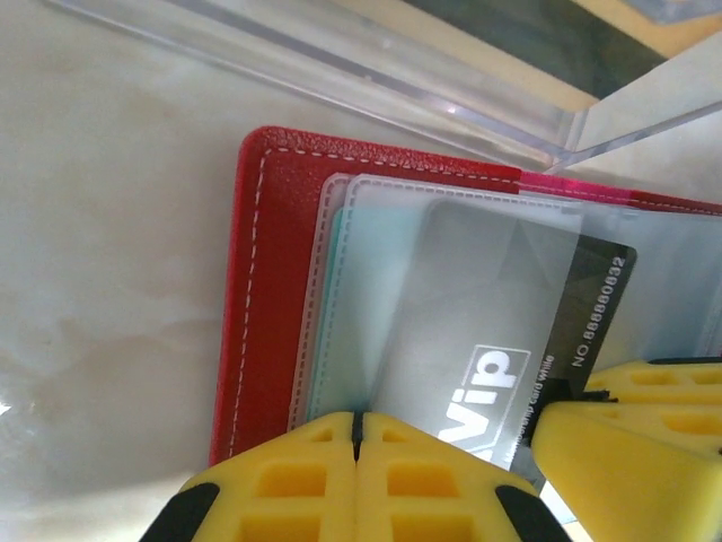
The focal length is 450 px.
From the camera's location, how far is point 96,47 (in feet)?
0.219

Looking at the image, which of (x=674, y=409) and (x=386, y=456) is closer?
(x=386, y=456)

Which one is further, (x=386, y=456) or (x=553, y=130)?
(x=553, y=130)

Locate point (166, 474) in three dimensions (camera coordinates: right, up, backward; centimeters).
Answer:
(-3.8, -4.0, -8.9)

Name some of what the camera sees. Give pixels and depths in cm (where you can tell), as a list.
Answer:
- black VIP card [587, 305]: 10.1 cm
- clear acrylic box [451, 90]

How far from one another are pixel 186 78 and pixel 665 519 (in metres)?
0.113

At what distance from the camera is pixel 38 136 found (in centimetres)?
6.7

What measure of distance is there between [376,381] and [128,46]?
0.074 metres

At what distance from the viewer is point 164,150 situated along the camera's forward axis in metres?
0.074

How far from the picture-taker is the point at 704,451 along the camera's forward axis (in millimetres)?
77

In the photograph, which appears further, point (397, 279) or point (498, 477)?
point (397, 279)

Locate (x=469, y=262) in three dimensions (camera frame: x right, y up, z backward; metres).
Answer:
(0.023, 0.002, -0.090)

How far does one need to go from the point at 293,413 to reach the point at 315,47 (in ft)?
0.226

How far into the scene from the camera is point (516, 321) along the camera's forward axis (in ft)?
0.318

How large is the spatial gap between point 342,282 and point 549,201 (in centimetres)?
4.7

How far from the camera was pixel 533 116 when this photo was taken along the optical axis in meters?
0.097

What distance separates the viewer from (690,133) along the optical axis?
0.119m

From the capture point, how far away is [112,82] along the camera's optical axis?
0.069 m
